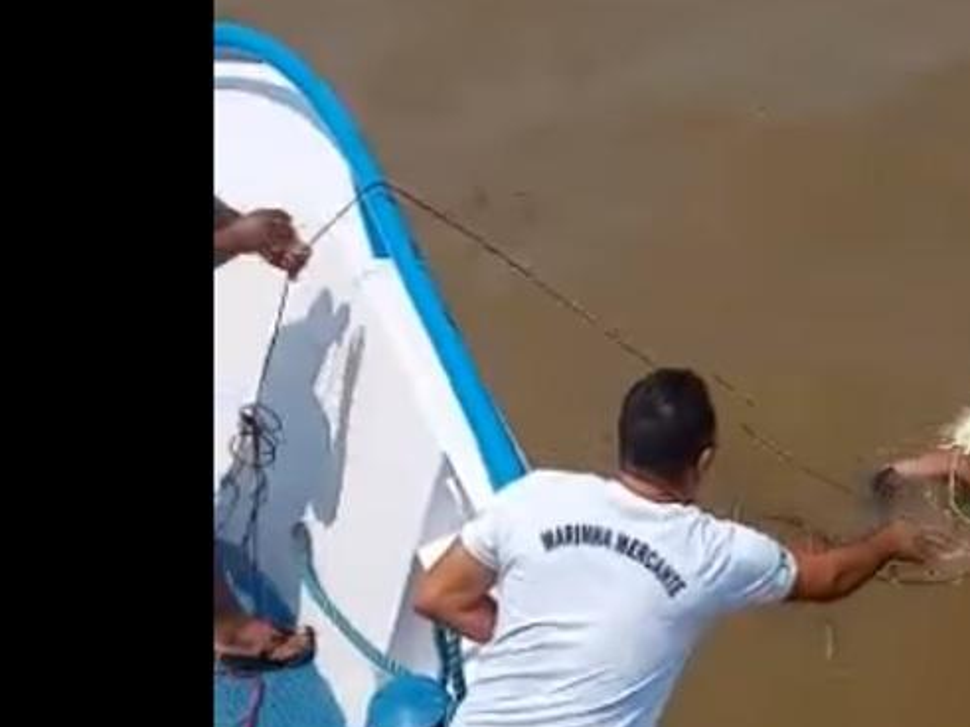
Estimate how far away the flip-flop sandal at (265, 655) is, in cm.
451.6
